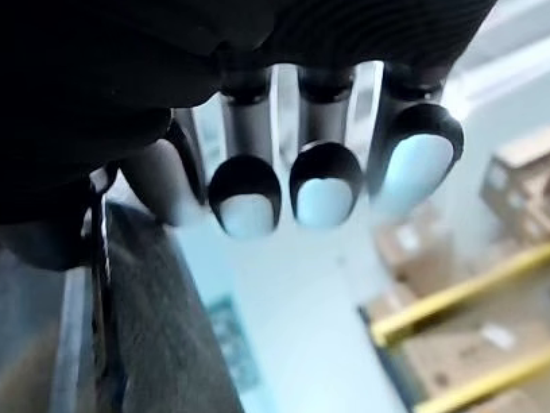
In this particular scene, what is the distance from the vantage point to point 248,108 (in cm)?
12.4

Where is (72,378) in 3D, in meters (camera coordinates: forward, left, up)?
(0.076, 0.039, -0.033)

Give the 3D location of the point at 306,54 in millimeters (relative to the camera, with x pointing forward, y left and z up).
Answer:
(87, -7, 32)

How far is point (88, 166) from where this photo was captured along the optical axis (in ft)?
0.22

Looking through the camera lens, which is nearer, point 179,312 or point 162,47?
point 162,47

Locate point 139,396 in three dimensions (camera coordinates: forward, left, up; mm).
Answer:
(74, 25, -35)

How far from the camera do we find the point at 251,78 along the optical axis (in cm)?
11.4

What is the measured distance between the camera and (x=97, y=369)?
76mm

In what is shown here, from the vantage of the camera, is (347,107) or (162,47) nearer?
(162,47)

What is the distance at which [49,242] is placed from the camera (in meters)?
0.09

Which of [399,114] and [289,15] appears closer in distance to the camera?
[289,15]

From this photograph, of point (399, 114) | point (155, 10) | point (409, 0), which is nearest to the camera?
point (155, 10)

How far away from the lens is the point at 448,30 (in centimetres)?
8.1

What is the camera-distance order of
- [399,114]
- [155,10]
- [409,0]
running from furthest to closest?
[399,114] → [409,0] → [155,10]

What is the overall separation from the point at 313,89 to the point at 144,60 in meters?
0.07

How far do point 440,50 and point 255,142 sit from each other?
0.207ft

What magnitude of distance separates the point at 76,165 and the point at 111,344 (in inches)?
1.46

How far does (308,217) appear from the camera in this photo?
4.66 inches

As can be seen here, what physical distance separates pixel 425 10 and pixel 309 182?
1.87 inches

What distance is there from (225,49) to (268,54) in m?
0.02

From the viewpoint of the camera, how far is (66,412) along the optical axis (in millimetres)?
74

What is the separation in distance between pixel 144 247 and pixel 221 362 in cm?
3.7

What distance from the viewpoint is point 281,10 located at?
71mm
